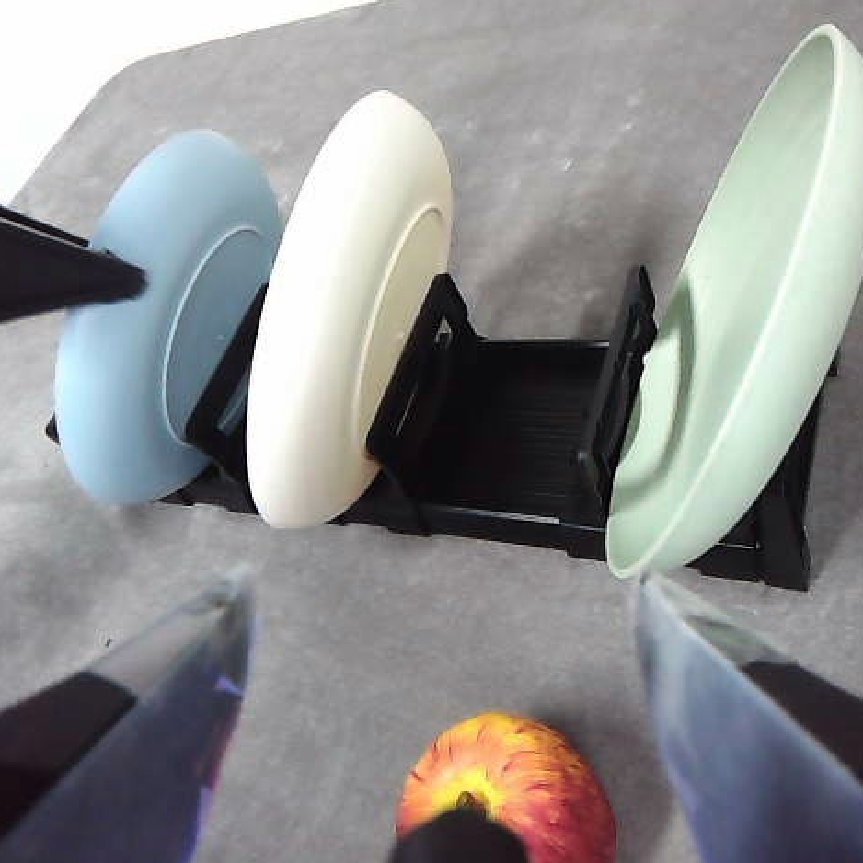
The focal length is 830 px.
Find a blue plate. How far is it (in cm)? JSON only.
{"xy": [194, 218], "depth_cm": 38.5}
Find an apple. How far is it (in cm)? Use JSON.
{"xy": [503, 768], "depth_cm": 28.2}
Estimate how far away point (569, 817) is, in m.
0.271
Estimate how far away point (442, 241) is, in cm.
40.4
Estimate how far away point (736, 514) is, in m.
0.243
